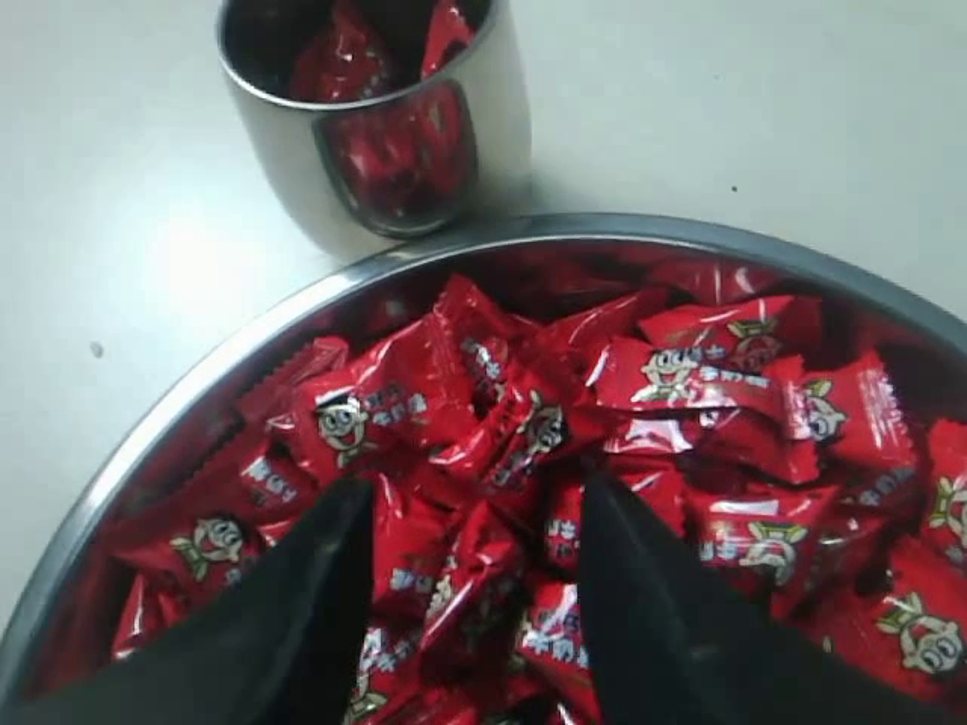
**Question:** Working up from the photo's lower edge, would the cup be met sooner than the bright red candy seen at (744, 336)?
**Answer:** No.

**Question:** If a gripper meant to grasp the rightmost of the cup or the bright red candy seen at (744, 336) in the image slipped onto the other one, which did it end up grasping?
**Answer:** The cup.

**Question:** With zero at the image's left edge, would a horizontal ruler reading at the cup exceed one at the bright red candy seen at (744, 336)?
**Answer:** No.

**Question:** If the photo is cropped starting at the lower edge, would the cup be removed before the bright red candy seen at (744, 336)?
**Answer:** No.

